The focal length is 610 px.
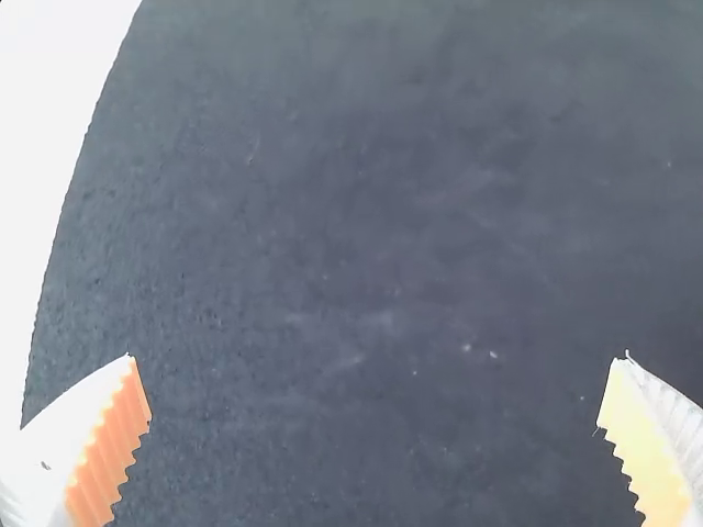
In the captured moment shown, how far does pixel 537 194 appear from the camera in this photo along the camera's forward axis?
43.1cm

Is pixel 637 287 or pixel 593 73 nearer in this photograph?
pixel 637 287

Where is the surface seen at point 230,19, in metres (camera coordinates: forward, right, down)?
(0.527, -0.145, -0.249)

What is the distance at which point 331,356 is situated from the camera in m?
0.357

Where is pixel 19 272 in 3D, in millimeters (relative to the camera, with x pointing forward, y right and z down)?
(380, -271, -1)

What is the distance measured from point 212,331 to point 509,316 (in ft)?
0.609

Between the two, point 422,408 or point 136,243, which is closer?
point 422,408

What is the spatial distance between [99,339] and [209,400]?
0.088 m

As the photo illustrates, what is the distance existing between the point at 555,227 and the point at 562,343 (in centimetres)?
9.0

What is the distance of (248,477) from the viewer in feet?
1.037

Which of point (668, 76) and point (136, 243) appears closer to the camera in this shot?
point (136, 243)

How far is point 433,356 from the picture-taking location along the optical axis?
361 millimetres

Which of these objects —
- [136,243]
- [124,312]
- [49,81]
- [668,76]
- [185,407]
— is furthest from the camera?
[668,76]

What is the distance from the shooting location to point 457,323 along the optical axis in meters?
0.373

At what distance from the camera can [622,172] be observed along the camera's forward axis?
0.450 m

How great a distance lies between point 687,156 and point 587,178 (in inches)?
4.80

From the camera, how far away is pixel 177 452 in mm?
319

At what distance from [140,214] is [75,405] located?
0.323 metres

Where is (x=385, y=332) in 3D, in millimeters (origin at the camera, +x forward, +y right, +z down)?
(368, 4, 35)

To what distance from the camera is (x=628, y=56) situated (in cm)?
54.1

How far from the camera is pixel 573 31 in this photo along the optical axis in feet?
1.813

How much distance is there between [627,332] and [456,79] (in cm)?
25.7

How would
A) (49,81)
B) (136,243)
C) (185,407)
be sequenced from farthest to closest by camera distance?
(49,81)
(136,243)
(185,407)
